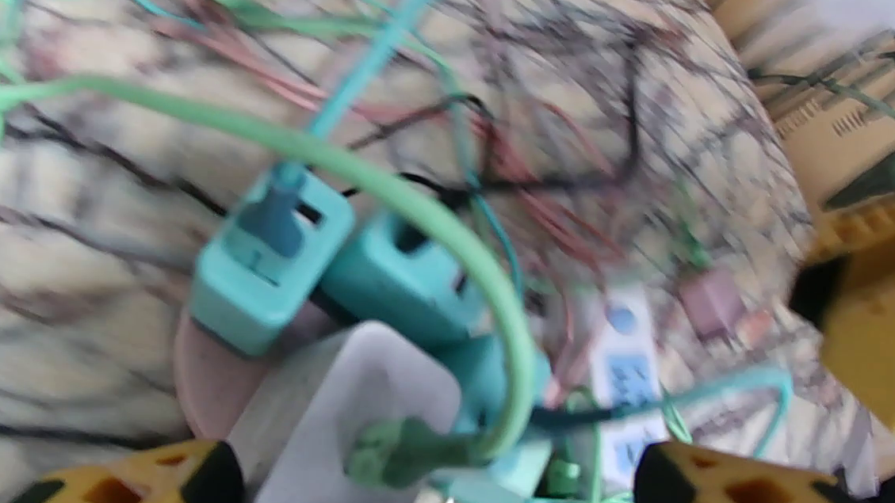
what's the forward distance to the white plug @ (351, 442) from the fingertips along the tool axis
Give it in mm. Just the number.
7

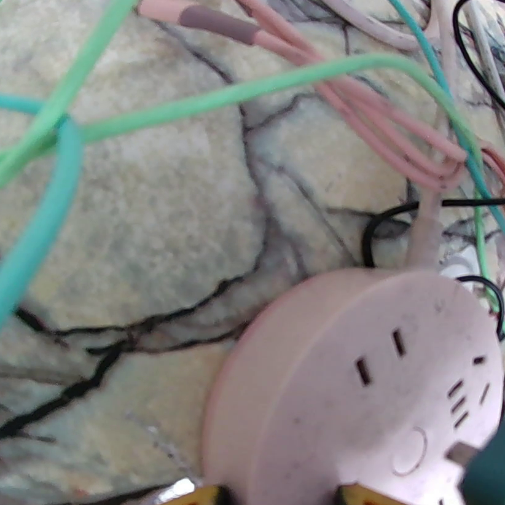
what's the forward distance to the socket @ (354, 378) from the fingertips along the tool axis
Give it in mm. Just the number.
9

